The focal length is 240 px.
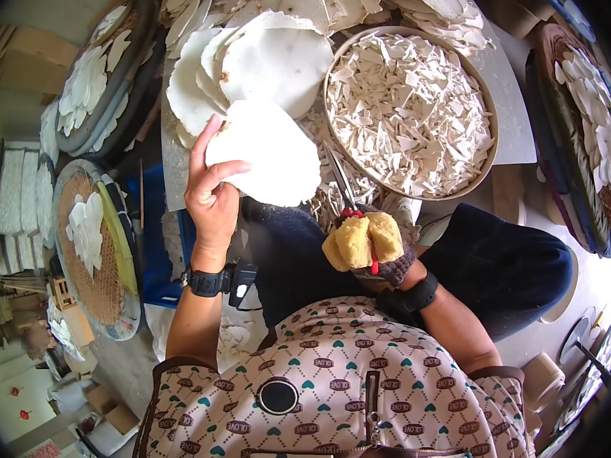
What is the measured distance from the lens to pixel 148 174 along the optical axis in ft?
2.852

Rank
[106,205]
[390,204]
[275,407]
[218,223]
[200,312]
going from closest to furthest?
[275,407], [218,223], [200,312], [390,204], [106,205]

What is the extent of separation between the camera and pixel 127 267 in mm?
685

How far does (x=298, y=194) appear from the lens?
0.277 metres

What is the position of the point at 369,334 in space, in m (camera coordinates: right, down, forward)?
(0.077, 0.124, 0.252)

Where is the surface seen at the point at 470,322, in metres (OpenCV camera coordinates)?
(0.233, 0.131, 0.252)

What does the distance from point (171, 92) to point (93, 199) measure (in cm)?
66.0

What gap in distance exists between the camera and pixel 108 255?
70.1 centimetres

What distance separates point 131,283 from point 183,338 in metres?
0.637

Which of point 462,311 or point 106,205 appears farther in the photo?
point 106,205

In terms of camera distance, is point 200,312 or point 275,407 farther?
point 200,312

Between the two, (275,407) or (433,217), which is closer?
(275,407)

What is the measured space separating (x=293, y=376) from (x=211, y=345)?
18.0cm

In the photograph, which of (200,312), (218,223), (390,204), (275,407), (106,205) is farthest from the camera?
(106,205)

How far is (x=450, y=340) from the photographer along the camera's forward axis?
246 mm

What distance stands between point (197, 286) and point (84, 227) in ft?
2.868

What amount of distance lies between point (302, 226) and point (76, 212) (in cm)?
100.2

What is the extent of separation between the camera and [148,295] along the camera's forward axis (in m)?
0.859

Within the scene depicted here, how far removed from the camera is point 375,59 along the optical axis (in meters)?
0.302

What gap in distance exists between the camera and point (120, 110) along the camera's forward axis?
2.026 feet

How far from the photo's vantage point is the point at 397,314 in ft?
1.024

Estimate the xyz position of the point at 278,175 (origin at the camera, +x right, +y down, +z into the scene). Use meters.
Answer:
(-0.031, -0.062, 0.266)

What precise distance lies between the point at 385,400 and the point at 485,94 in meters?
0.473
